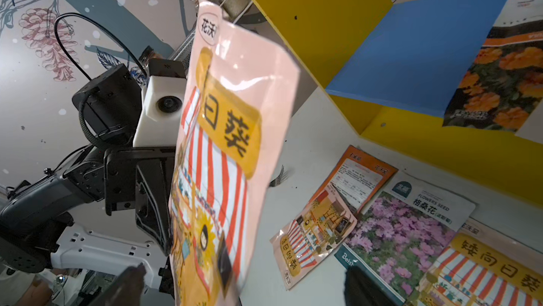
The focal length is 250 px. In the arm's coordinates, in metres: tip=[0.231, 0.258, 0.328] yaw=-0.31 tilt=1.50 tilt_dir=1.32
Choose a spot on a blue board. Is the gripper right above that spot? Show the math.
Blue board: pixel (406, 69)
Spot straight below the gripper: (241, 277)
Offset right in the picture ~ 0.159 m
Offset up in the picture ~ 0.291 m
Picture right, in the arm's axes = (cos(yaw), sin(yaw)) = (cos(-0.31), sin(-0.31)) = (0.952, -0.305)
Picture up, in the arm's axes = (-sin(yaw), cos(yaw)) = (0.305, 0.952)
Move = offset right * picture right + offset up * picture up = 0.159 * (0.952, -0.305) + 0.291 * (0.305, 0.952) = (0.240, 0.229) m
New position = tip + move = (0.231, 0.258) + (0.240, 0.229) = (0.471, 0.487) m
Length of the move = sqrt(0.240**2 + 0.229**2) = 0.332 m
Lined up (within 0.02 m)? 0.332 >= 0.02, so no
